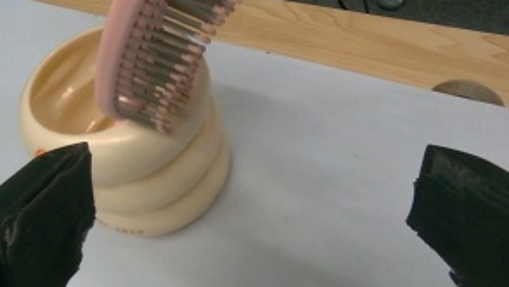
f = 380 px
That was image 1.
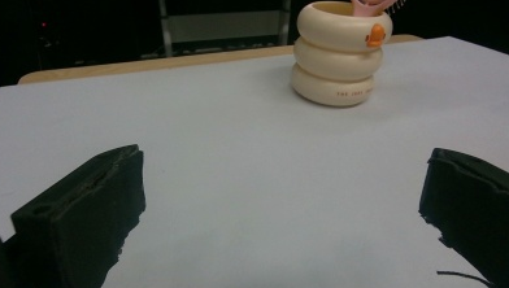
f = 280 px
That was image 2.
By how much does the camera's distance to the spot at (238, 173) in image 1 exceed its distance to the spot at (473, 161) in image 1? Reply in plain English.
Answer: Something like 6.7 inches.
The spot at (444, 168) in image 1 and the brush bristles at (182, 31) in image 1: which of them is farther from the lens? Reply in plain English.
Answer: Farther: the brush bristles at (182, 31) in image 1
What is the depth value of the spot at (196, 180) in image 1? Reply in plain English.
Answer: Close to 8.2 inches.
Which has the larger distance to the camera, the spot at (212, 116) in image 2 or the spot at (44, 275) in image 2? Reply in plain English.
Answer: The spot at (212, 116) in image 2, it's more distant.
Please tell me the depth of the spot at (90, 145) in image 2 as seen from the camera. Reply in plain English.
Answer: 10.2 inches from the camera.
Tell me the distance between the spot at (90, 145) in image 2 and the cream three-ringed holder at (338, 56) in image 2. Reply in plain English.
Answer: Close to 10.2 inches.
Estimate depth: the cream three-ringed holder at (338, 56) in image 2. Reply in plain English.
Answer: That's 11.7 inches.
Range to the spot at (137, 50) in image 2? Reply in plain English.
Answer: It's about 63.8 inches away.
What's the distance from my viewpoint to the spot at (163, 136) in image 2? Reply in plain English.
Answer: It's 10.8 inches away.
